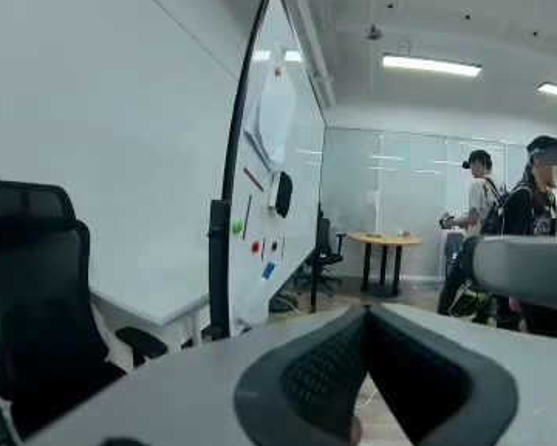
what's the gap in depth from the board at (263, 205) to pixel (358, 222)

~276 cm.

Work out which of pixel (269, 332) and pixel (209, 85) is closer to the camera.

Pixel (269, 332).

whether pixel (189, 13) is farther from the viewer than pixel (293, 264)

Yes.

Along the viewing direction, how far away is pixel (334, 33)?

~259 cm.

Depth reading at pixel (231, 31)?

~173 cm.

